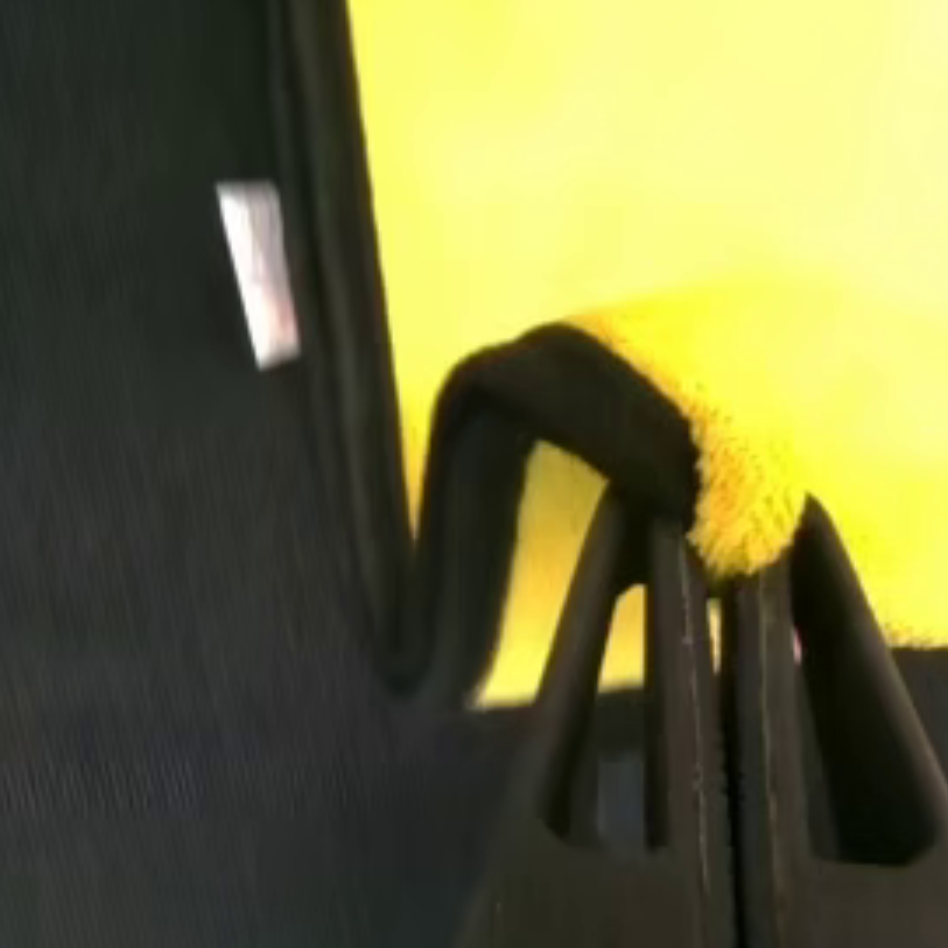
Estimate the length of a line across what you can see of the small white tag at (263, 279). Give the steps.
Actual span ≈ 2.8 cm
Edges: (245, 182), (280, 361)
Span in the image = √((280 − 245)² + (361 − 182)²) = 182 px
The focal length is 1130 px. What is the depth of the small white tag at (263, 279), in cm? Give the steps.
Distance from the camera = focal length × actual span / span in the image = 1130 × 2.8 / 182 = 17.4 cm
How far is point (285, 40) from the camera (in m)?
0.17
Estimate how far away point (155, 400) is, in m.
0.17
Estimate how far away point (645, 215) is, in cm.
20.3
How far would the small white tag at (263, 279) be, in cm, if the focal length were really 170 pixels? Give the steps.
Distance from the camera = focal length × actual span / span in the image = 170 × 2.8 / 182 = 2.6 cm
